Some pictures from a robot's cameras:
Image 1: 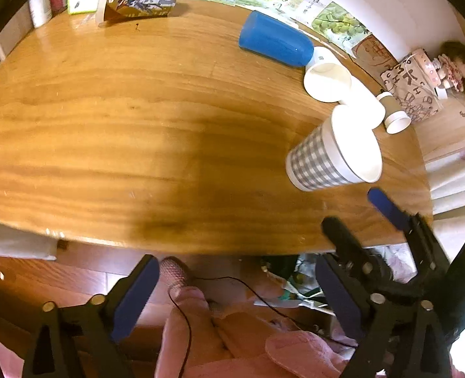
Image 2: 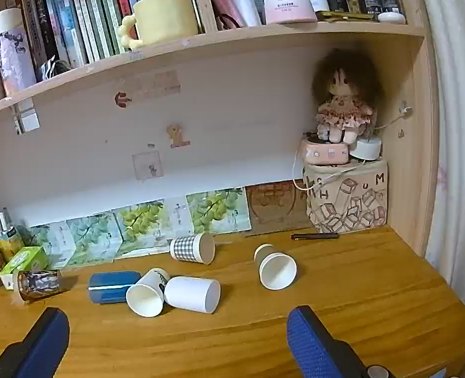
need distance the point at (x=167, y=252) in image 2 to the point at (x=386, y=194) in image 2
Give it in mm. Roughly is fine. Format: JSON {"answer_mm": 551}
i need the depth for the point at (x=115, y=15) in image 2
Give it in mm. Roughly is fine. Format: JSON {"answer_mm": 492}
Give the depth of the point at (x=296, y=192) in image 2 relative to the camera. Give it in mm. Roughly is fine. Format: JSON {"answer_mm": 810}
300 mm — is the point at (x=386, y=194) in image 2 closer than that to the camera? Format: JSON {"answer": false}
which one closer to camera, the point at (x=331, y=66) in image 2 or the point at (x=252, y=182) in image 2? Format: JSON {"answer": "point at (x=331, y=66) in image 2"}
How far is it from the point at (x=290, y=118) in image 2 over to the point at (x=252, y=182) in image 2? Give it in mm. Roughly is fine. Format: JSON {"answer_mm": 191}
